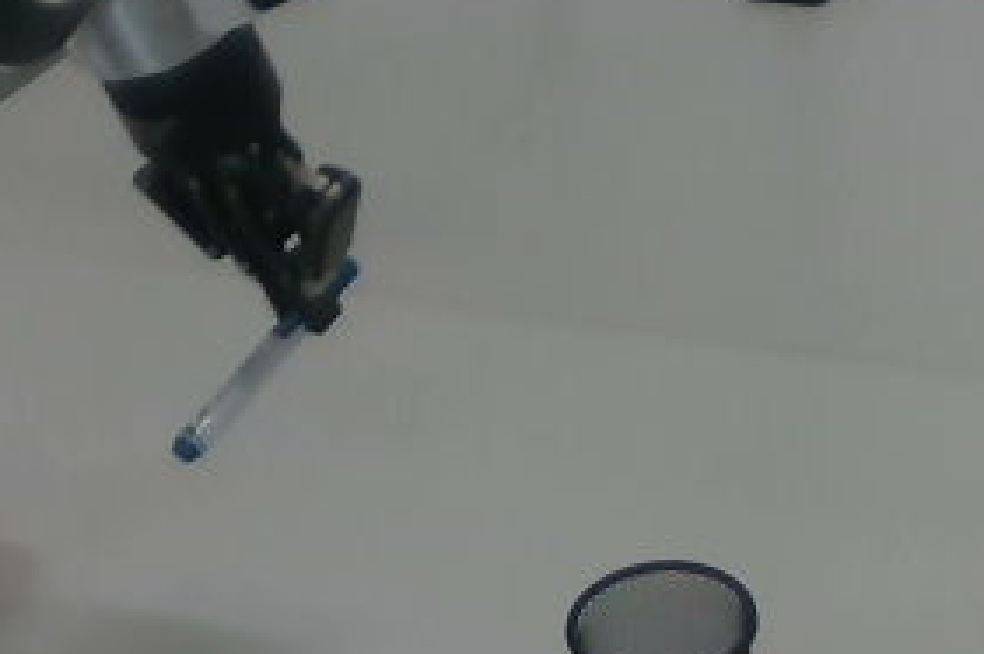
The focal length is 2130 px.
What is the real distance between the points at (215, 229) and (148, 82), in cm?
10.3
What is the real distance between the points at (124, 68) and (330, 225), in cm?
12.3
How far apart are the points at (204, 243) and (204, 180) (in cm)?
5.4
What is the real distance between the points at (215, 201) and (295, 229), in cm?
4.1
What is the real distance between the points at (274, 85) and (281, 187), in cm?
4.7
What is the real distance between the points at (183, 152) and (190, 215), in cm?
9.0
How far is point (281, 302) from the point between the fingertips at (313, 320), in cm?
2.0
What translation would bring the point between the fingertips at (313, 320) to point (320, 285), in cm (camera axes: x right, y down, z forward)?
0.6, -1.6, -2.7
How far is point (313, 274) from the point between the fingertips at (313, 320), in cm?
6.0
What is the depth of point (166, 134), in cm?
95.7
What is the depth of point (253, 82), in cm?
96.2
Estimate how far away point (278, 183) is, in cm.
98.4
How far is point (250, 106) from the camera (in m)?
0.963
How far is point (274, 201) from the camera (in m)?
0.996
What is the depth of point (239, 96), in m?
0.957
